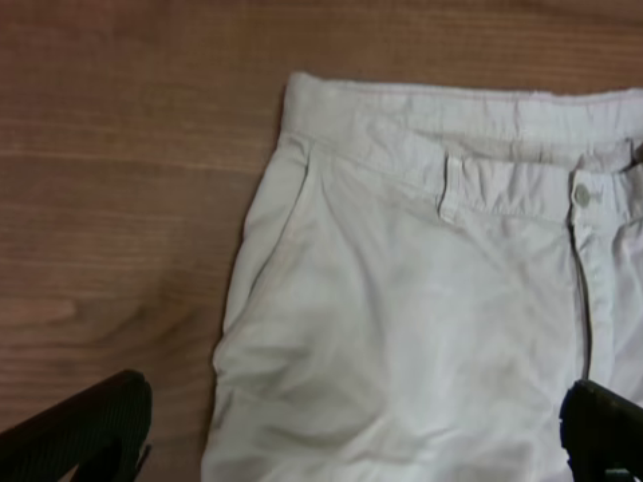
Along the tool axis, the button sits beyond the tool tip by twenty-four centimetres.
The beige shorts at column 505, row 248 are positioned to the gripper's right.
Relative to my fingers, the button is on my right.
